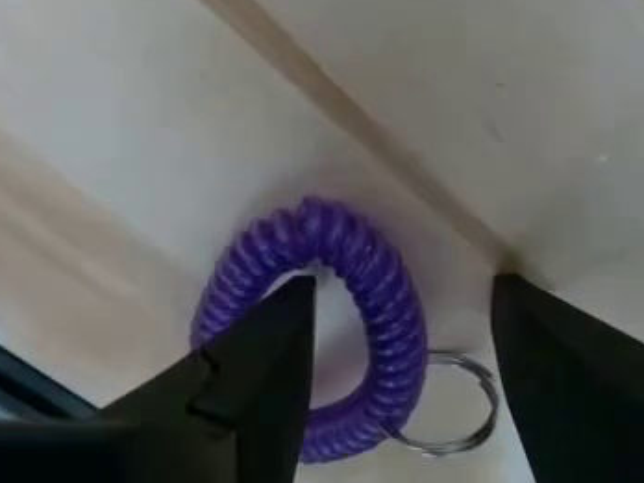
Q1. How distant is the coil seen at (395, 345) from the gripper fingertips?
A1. Approximately 1.3 centimetres

